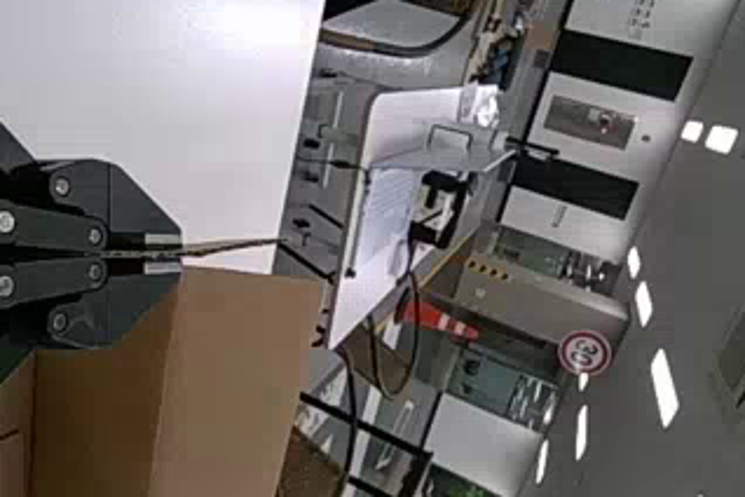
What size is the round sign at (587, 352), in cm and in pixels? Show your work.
Real span ~ 45.6 cm
Endpoints: (558, 352), (610, 352)
Span in pixels = 610 - 558 = 52 px
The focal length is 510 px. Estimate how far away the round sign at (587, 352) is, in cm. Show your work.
Depth = focal length * real span / span in pixels = 510 * 45.6 / 52 = 447.2 cm
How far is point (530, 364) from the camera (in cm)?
1286.0
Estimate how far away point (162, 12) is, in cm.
32.5
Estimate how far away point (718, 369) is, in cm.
402.3
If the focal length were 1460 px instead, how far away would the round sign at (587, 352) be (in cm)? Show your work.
Depth = focal length * real span / span in pixels = 1460 * 45.6 / 52 = 1280.3 cm
